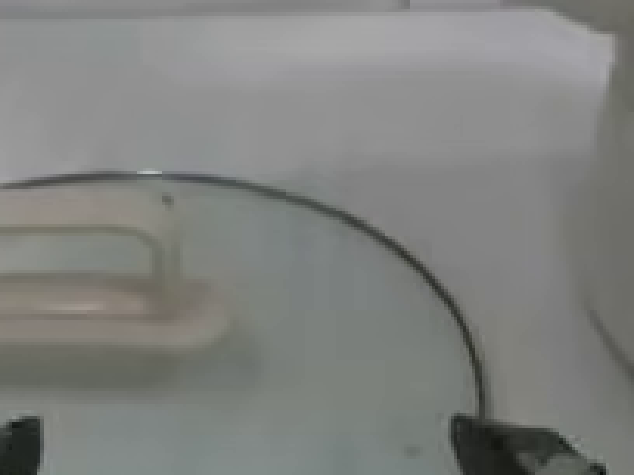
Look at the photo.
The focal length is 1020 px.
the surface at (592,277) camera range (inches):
14.4
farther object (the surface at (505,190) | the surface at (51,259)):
surface at (505,190)
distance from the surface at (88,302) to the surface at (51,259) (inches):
1.1
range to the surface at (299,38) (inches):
24.7
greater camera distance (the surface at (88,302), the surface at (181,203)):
surface at (181,203)
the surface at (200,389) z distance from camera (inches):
13.5
